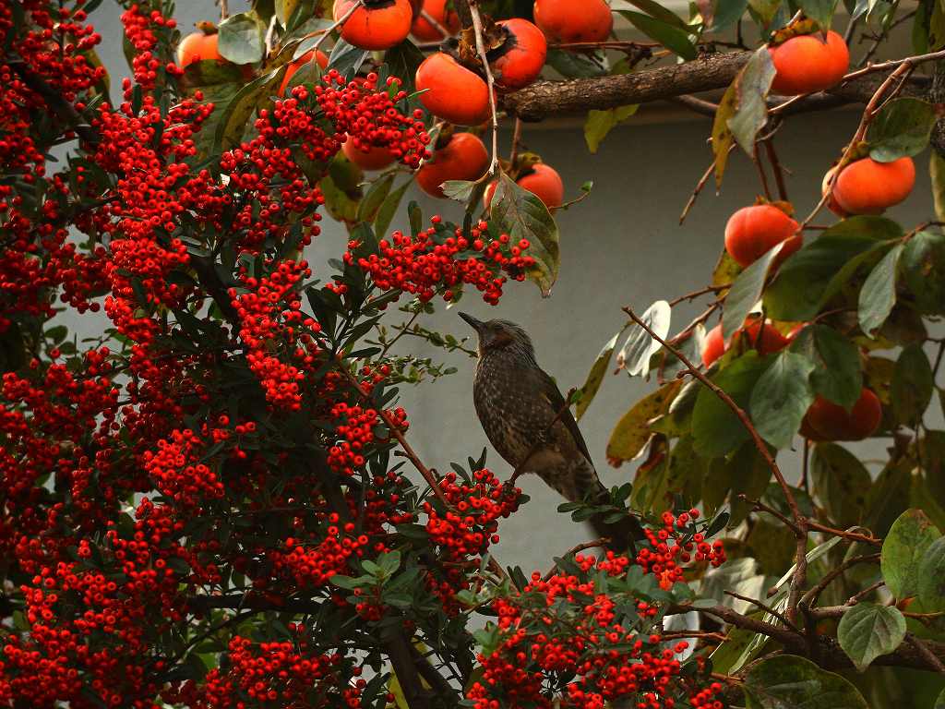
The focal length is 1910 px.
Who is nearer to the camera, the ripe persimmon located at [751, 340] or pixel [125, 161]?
pixel [125, 161]

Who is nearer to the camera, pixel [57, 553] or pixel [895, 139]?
pixel [57, 553]

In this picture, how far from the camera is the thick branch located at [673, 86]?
about 5.0 ft

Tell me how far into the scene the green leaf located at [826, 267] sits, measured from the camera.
about 5.2 ft

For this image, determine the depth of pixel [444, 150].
about 5.2 ft

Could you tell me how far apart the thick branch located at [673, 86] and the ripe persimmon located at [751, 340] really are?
about 0.9 ft

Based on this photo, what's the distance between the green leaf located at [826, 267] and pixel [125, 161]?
about 2.0 ft

